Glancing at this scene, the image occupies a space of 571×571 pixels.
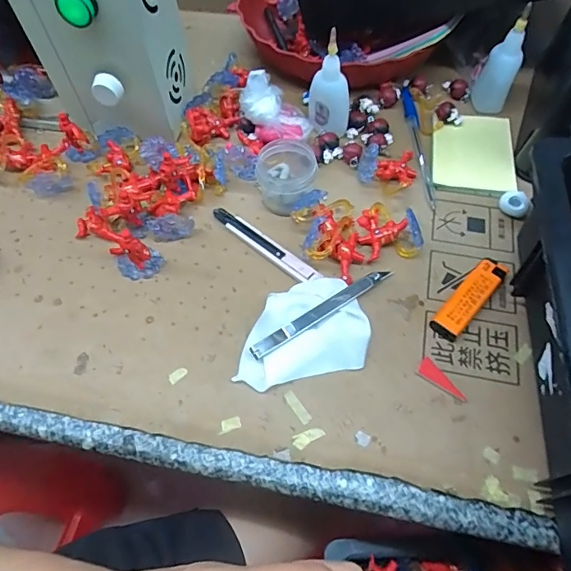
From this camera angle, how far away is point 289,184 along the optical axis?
0.410 meters

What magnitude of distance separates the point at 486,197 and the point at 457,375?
186 mm

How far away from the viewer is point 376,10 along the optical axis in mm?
491

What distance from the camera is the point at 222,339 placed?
36.2cm

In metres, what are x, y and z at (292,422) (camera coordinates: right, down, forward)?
(0.005, 0.098, 0.327)

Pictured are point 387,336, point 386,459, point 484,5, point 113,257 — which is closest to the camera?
point 386,459

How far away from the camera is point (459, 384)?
13.33 inches

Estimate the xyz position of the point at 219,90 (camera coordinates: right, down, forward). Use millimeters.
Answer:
(-72, -212, 498)

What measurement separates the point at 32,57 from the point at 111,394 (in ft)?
1.258

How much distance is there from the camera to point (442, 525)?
302mm

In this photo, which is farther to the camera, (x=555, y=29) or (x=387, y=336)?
(x=555, y=29)

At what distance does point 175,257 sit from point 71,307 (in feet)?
0.313

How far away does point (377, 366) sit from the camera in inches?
13.63

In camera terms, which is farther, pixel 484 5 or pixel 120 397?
pixel 484 5

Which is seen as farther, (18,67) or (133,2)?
(18,67)

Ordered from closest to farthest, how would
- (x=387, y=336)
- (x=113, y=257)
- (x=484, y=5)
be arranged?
(x=387, y=336) < (x=113, y=257) < (x=484, y=5)

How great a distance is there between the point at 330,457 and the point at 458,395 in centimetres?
10.4

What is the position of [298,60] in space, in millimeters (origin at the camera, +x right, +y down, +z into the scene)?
(13, -236, 481)

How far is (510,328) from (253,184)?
264 millimetres

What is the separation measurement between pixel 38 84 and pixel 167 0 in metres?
0.183

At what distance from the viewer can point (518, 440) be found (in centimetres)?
31.7

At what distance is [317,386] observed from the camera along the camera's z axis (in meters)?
0.338

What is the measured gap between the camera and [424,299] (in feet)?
1.237
